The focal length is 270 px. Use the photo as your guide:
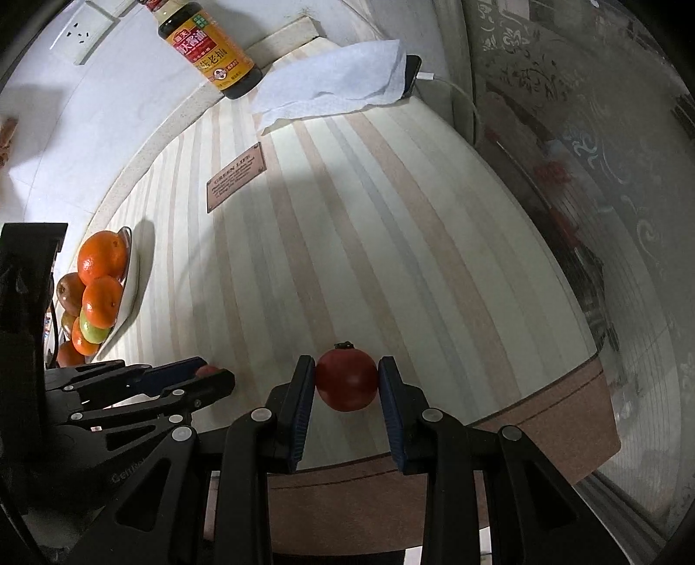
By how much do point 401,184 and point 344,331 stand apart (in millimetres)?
96

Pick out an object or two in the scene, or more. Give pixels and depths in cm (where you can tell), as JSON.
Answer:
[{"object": "dark sauce bottle", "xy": [207, 47]}, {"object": "phone", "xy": [413, 72], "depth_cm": 16.3}, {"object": "plate", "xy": [130, 278], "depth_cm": 22.7}, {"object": "green fruit", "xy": [97, 331]}, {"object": "white paper towel", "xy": [334, 82], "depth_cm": 17.7}]

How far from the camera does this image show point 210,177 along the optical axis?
23.9 centimetres

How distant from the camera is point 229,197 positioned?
0.705ft

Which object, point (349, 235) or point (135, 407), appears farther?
point (349, 235)

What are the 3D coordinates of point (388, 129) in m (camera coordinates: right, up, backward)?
(0.031, 0.122, -0.169)

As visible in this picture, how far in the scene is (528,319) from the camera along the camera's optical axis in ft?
0.374

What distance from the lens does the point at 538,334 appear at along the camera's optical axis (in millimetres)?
110

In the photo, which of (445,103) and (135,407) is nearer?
(135,407)

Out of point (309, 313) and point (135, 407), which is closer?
point (135, 407)

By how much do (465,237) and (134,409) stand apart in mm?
192

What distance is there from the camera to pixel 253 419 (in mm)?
73

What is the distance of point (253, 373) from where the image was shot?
0.541ft

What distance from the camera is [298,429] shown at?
0.254ft

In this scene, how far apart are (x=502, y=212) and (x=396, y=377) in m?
0.109

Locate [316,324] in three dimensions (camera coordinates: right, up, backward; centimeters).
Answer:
(-1.7, -1.7, -15.6)

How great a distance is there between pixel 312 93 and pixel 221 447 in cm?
25.2

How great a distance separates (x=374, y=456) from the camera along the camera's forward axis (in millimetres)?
127
